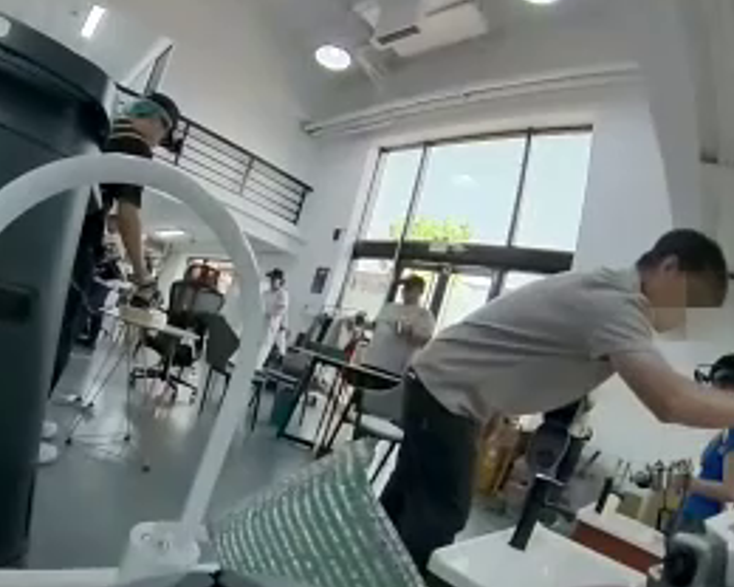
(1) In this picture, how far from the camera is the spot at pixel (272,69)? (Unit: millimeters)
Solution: 6113 millimeters
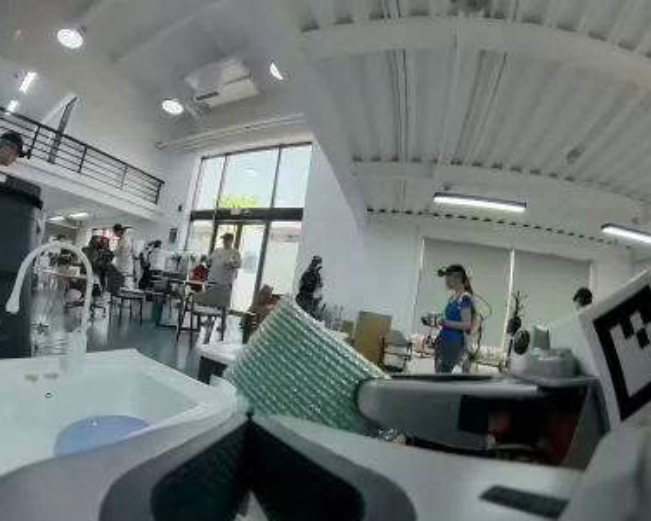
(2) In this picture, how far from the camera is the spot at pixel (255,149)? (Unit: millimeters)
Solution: 5803 millimeters
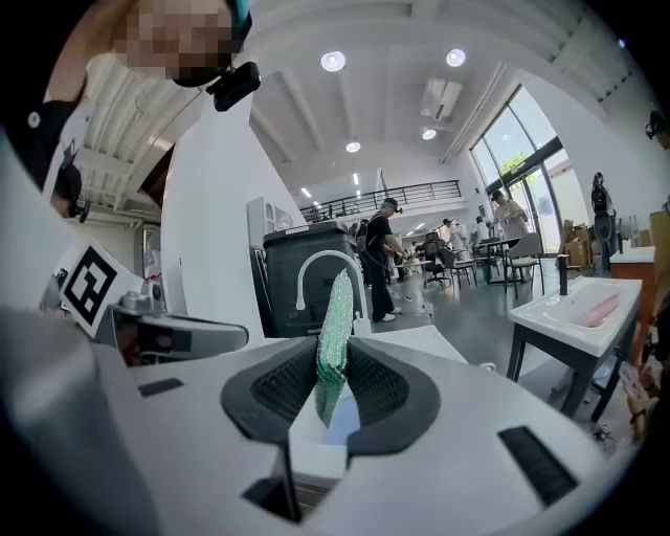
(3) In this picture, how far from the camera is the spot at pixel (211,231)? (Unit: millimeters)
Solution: 510 millimeters
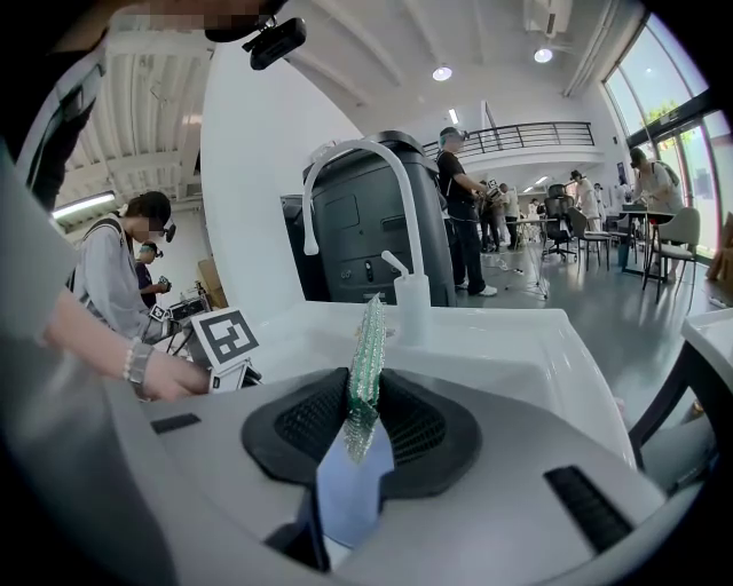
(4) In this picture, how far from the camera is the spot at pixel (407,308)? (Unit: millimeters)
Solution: 269 millimeters
